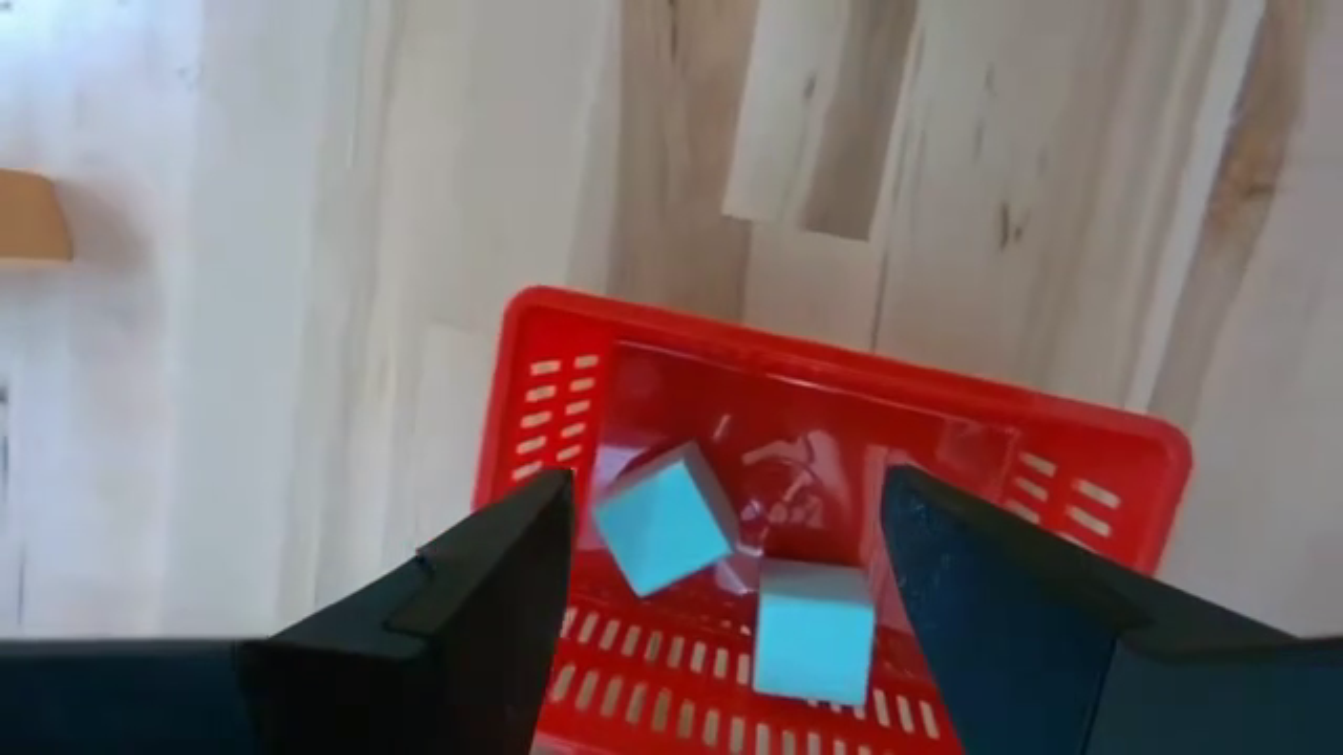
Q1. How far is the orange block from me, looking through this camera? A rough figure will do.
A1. roughly 0.23 m

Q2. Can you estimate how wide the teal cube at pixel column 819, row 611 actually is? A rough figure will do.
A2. roughly 0.03 m

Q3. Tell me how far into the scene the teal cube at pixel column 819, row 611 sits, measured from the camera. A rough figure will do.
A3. roughly 0.19 m

